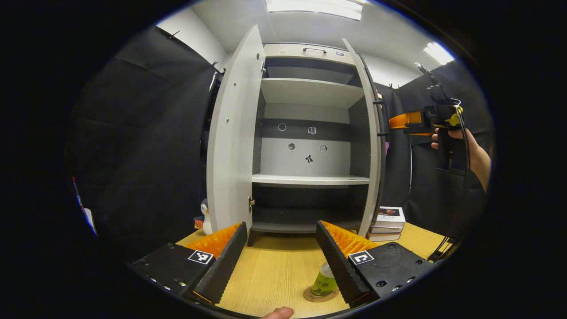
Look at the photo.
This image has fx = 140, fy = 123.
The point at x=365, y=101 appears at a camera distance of 0.507 m.
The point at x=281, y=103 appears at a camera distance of 0.712 m.
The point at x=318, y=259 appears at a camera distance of 0.389 m.
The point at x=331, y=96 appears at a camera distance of 0.588 m.
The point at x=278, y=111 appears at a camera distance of 0.715 m.
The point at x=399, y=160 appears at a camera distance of 0.965 m.
